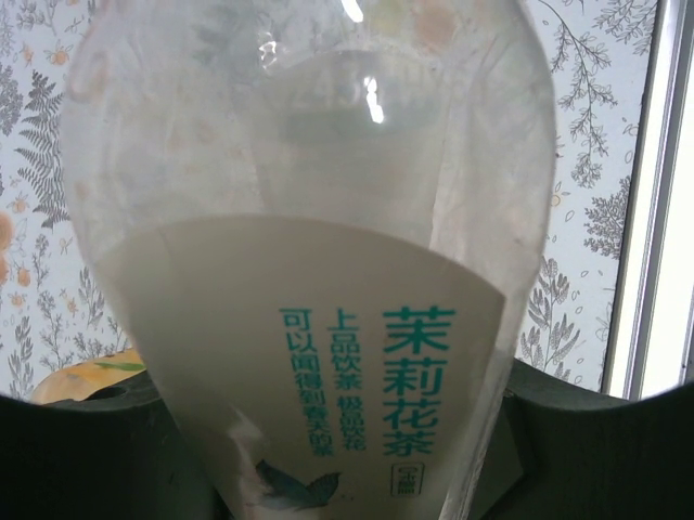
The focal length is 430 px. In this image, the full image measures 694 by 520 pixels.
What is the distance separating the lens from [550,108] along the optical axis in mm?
288

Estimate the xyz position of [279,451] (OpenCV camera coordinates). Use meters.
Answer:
(-0.013, 0.039, 0.087)

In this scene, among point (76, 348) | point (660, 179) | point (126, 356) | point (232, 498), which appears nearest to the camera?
point (232, 498)

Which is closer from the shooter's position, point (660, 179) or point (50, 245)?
point (660, 179)

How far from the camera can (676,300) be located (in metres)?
0.27

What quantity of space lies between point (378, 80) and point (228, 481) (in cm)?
28.2

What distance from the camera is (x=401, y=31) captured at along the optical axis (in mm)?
306

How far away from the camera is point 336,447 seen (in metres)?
0.09

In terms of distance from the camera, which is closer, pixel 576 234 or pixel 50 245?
pixel 576 234

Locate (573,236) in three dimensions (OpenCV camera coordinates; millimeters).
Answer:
(156, -16, 286)

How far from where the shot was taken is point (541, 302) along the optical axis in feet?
0.96

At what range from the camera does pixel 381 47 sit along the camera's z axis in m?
0.31

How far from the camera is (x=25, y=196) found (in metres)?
0.43

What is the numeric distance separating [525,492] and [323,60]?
0.31 m

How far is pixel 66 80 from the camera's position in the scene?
1.333 ft

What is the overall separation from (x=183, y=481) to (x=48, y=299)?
43.6 cm

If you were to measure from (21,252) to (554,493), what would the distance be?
20.73 inches

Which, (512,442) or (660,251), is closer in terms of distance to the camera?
(512,442)

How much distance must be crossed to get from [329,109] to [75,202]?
0.857 feet

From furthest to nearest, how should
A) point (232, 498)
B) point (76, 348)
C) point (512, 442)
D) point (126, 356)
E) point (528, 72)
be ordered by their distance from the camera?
point (76, 348), point (528, 72), point (126, 356), point (232, 498), point (512, 442)

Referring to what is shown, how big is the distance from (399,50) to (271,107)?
0.334 ft

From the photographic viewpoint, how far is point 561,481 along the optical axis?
64 millimetres

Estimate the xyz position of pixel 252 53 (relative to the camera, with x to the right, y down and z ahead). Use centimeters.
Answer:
(-6.6, -15.1, 30.7)
